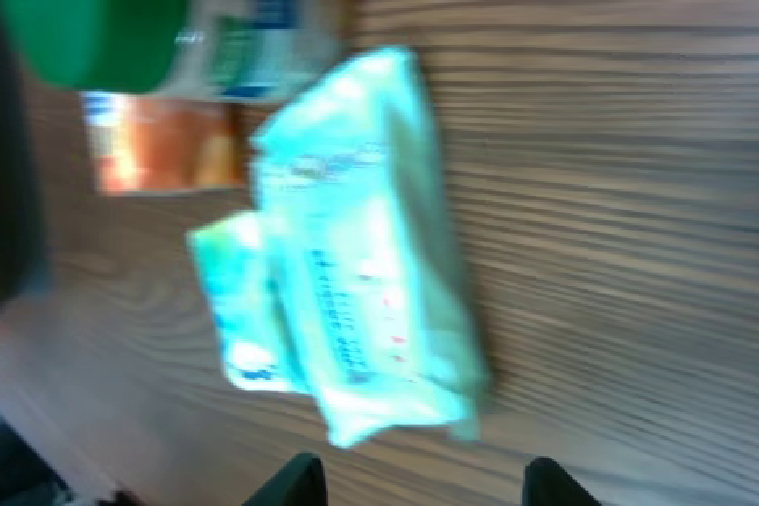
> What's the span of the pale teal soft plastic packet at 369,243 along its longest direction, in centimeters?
About 12.0 centimeters.
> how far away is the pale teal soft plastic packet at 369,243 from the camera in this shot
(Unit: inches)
About 6.6 inches.
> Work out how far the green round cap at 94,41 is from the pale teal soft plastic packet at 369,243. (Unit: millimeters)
About 88 millimeters.
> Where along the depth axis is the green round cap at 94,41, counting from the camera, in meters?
About 0.128 meters.
